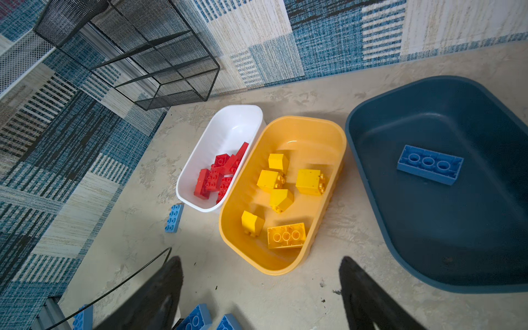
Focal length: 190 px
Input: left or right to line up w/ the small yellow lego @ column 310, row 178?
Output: Right.
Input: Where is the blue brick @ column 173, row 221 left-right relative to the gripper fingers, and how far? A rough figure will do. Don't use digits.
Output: Left by twenty-one centimetres.
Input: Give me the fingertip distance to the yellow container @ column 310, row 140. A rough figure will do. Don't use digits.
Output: Thirty-one centimetres.
